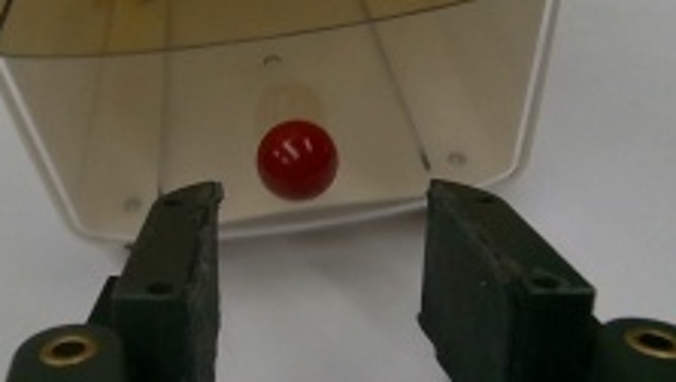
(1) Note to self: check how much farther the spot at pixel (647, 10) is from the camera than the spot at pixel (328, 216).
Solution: The spot at pixel (647, 10) sits 93 mm further back.
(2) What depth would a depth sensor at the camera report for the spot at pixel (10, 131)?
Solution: Depth: 240 mm.
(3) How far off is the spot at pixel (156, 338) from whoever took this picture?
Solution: Close to 71 mm.
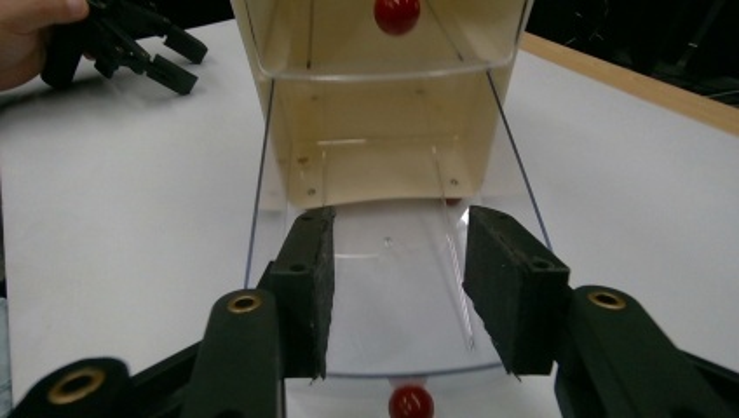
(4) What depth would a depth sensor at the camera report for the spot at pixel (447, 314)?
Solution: Depth: 204 mm.
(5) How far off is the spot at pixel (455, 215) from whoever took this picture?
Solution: Close to 253 mm.
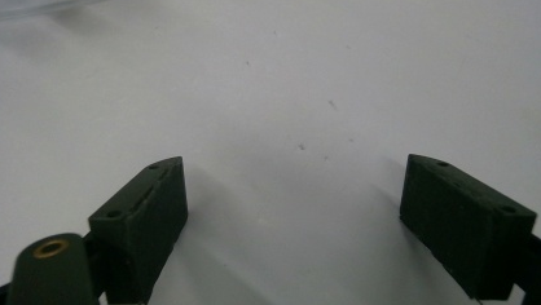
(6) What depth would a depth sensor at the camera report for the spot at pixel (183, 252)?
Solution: Depth: 103 mm.
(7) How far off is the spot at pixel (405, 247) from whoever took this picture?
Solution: Close to 106 mm.
